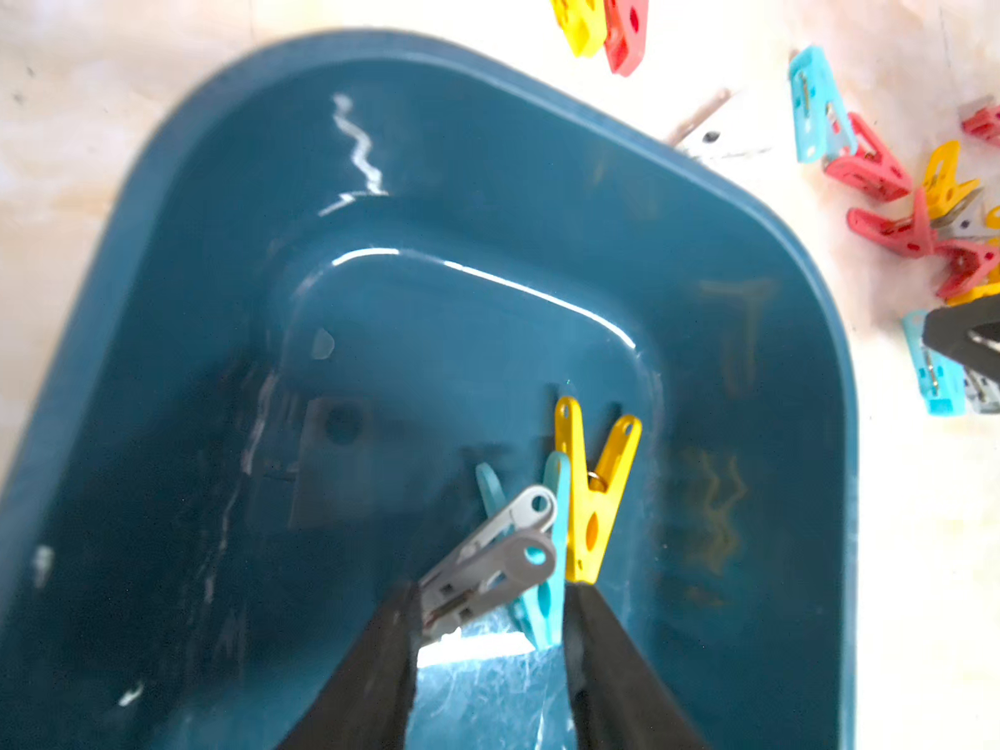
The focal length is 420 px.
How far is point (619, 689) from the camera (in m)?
0.064
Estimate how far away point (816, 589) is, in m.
0.108
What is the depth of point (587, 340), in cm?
15.5
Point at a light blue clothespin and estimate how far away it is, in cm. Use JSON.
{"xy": [822, 142], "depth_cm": 21.0}
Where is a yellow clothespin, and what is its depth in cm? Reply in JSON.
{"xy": [943, 191], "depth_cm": 24.3}
